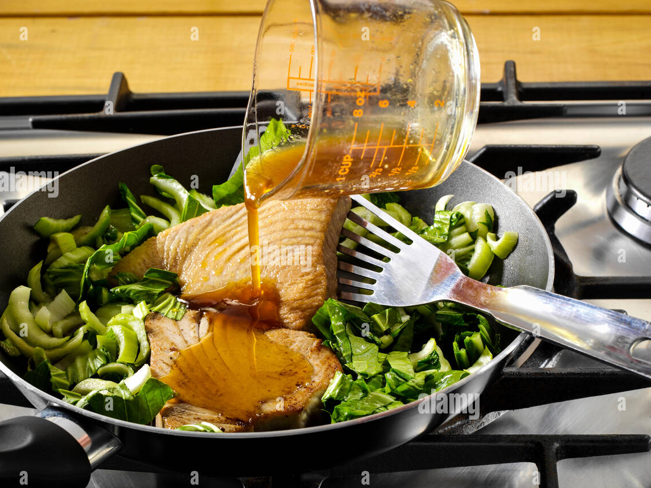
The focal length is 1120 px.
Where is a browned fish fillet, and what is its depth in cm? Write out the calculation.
Location: (229, 253)
Edge pixels: (117, 263), (334, 250)
Span in the image = √((334 − 117)² + (263 − 250)²) = 217 px
Actual span ≈ 11.6 cm
Distance from the camera = focal length × actual span / span in the image = 1120 × 11.6 / 217 = 59.9 cm
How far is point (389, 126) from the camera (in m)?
0.486
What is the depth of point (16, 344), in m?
0.554
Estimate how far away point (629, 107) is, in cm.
70.4
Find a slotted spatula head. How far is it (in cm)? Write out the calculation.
Location: (393, 264)
Edge pixels: (340, 245), (453, 287)
Span in the image = √((453 − 340)² + (287 − 245)²) = 121 px
Actual span ≈ 6.1 cm
Distance from the camera = focal length × actual span / span in the image = 1120 × 6.1 / 121 = 56.5 cm
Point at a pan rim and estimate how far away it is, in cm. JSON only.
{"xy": [176, 433], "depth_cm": 45.7}
